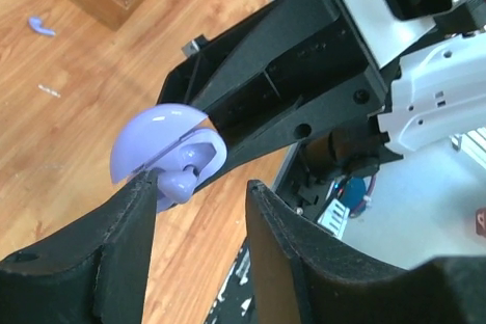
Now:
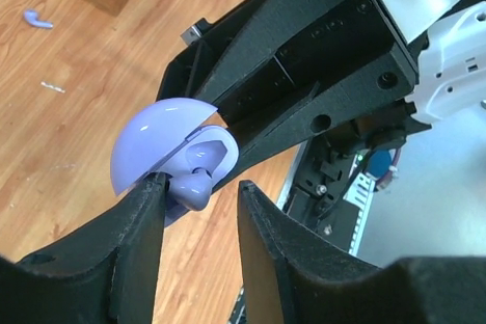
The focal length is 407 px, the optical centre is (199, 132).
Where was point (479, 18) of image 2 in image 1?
[445, 55]
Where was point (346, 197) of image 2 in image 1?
[321, 222]
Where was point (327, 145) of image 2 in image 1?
[306, 170]
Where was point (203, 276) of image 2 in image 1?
[178, 286]
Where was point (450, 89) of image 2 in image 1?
[420, 122]
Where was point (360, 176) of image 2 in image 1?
[336, 202]
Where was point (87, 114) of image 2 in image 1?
[80, 120]
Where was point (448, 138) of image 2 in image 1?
[420, 175]
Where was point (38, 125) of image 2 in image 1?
[32, 125]
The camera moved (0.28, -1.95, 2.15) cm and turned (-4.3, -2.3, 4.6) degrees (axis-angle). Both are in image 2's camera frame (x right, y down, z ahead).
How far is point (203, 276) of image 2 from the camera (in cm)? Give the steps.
Same point in image 1: (178, 286)
Lens distortion: small
Corrected for the turn = (178, 286) rotated by (4.3, 2.3, -4.6) degrees = (206, 252)
Disparity in y = 252 - 276 = -24 px
Pixels from centre = 252 - 132 = 120 px
Depth = (focal length * move down - pixels from centre * move ahead) / disparity = (407 * (-1.95) - 120 * 2.15) / (-24) = (-793.65 - 258) / (-24) = -1051.65 / (-24) = 43.8 cm
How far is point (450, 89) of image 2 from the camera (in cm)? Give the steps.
Same point in image 1: (420, 122)
Lens distortion: small
Corrected for the turn = (420, 122) rotated by (4.3, 2.3, -4.6) degrees = (440, 72)
Disparity in y = 72 - 89 = -17 px
Pixels from centre = 72 - 132 = -60 px
Depth = (focal length * move down - pixels from centre * move ahead) / disparity = (407 * (-1.95) - (-60) * 2.15) / (-17) = (-793.65 - (-129)) / (-17) = -664.65 / (-17) = 39.1 cm
